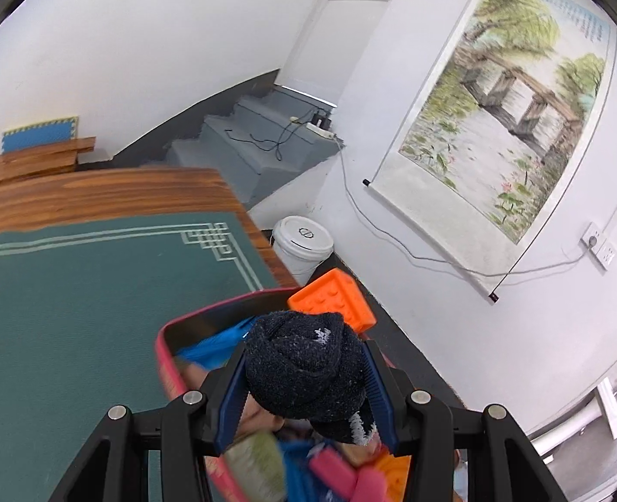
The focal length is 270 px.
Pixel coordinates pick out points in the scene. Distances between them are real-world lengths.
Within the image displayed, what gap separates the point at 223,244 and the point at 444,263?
3.137 feet

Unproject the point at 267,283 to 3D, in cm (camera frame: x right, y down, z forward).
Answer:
(-5.4, 4.1, 34.2)

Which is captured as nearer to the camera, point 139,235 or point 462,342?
point 139,235

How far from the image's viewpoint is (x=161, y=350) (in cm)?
15.6

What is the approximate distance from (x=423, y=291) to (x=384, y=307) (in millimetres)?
241

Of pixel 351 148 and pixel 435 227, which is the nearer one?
pixel 435 227

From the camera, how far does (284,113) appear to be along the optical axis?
167.7 centimetres

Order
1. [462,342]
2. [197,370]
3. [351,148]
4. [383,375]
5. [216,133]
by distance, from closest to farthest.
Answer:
[383,375]
[197,370]
[462,342]
[351,148]
[216,133]

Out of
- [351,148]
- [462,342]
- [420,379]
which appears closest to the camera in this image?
[462,342]

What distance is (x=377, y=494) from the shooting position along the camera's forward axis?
0.303 ft

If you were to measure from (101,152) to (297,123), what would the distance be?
1.326 meters

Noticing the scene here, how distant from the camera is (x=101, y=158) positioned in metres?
1.329

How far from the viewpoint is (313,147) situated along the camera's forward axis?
128.0cm

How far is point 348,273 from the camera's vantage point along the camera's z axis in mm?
1410

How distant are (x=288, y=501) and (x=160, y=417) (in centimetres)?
12.5

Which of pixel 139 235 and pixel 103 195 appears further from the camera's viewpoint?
pixel 103 195

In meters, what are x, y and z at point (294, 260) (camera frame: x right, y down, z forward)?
(-0.067, 0.049, 1.321)

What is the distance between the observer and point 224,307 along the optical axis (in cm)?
21.4

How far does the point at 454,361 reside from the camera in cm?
100.5

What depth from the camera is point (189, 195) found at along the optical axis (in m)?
0.440

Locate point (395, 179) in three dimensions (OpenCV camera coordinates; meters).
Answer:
(0.398, -0.331, 1.149)

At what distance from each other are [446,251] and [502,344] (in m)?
0.469

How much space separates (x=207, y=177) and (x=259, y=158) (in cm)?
83.7
